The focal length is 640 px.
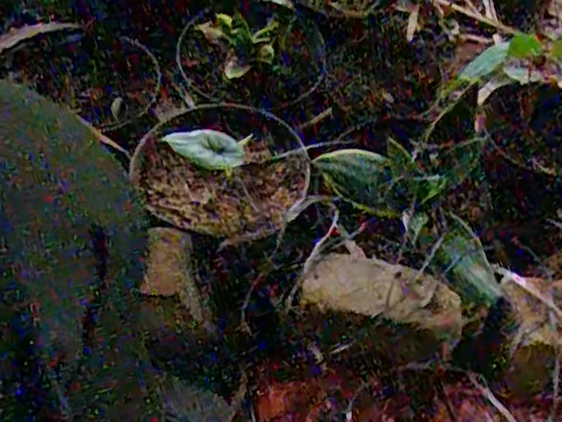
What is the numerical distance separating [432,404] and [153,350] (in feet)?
0.878

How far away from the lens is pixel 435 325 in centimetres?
59.4

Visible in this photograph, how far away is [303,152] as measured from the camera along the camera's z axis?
2.244ft

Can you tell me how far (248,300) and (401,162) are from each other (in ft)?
0.676

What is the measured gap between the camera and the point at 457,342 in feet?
1.967

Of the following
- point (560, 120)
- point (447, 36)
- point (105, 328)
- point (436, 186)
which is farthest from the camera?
point (447, 36)

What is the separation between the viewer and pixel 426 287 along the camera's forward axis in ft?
1.969

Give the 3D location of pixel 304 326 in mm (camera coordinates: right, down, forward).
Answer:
(23, 111, 611)

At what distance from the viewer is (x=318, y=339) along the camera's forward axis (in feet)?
2.016

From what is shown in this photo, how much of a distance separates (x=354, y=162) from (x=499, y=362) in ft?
0.770

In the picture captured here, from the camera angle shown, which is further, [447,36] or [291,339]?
[447,36]

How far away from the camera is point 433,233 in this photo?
0.641 m

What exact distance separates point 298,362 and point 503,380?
0.191 meters

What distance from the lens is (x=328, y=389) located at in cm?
61.8

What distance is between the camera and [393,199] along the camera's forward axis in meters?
0.642

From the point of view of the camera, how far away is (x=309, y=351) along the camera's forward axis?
2.022ft

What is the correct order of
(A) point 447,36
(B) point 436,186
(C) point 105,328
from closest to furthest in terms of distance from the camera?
(C) point 105,328 → (B) point 436,186 → (A) point 447,36

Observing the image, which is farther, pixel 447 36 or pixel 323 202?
pixel 447 36

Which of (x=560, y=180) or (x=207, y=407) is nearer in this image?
(x=207, y=407)

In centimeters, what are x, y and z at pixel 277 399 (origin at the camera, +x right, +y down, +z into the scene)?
(-0.3, 18.2, 61.8)

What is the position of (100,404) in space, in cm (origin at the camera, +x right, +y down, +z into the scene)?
(-16.1, 17.2, 56.9)

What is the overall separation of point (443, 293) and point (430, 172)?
0.125 meters

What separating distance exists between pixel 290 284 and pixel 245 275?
0.147 feet
